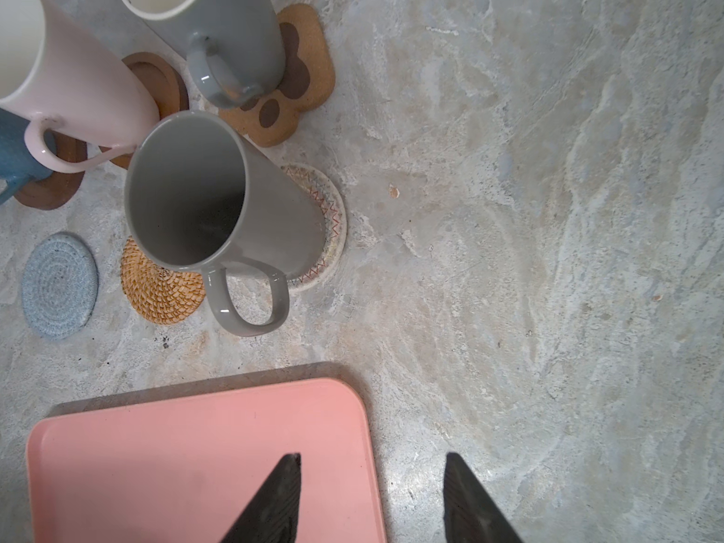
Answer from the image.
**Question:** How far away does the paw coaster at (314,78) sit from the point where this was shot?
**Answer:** Its depth is about 0.288m.

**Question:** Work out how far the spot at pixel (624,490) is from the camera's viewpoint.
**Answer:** That's 0.210m.

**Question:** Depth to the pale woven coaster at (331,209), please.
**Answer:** It's about 0.274m away.

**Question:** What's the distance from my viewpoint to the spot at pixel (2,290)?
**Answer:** Close to 0.377m.

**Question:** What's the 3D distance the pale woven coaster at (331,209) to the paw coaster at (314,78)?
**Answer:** Best guess: 0.111m.

